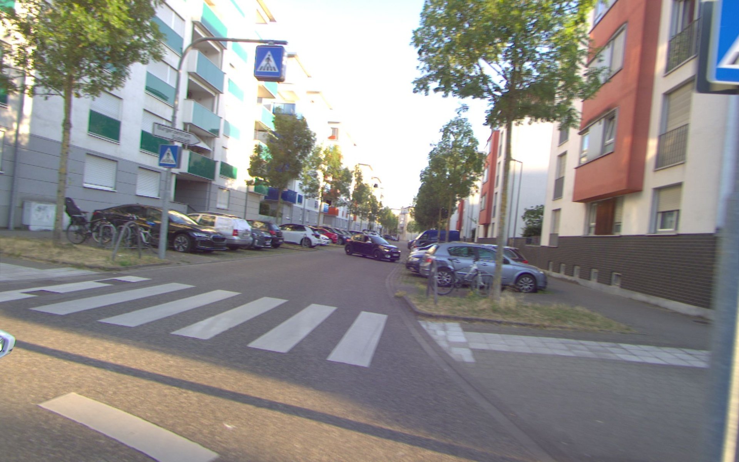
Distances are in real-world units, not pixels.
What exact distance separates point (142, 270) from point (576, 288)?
563 inches

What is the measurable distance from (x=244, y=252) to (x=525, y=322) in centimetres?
1327

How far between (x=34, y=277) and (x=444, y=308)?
7694mm

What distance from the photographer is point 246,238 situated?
1641 cm

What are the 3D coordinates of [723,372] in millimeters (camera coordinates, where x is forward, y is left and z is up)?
(5086, -4716, -1685)

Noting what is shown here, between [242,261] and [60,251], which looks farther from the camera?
[242,261]

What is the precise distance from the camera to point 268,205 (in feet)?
120

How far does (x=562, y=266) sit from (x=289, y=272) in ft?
43.3

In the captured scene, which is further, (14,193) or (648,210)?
(14,193)

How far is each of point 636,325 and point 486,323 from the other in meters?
3.27

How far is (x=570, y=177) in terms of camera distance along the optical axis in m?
18.0

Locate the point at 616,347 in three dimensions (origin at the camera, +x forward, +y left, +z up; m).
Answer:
(5.92, -3.82, -1.59)

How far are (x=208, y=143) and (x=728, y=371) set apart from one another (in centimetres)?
2665

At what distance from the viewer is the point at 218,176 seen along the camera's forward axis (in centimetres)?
2637

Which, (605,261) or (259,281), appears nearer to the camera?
(259,281)

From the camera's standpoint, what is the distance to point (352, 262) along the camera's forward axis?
65.7 ft

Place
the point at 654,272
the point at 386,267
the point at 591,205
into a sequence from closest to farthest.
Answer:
1. the point at 654,272
2. the point at 591,205
3. the point at 386,267

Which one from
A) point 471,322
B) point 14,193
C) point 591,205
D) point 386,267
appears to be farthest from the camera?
point 386,267

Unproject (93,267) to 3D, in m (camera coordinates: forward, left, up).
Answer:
(8.11, 5.92, -0.54)

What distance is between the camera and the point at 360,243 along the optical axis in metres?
24.7

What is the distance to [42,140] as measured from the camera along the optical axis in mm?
14083

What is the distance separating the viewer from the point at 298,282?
10.3 m

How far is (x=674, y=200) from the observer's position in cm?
1080
